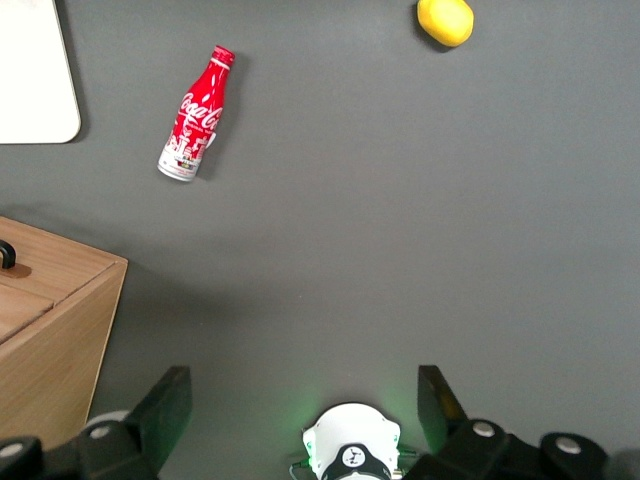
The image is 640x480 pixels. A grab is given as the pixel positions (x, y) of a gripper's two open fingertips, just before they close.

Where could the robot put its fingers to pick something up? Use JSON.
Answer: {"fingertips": [[178, 102], [225, 127]]}

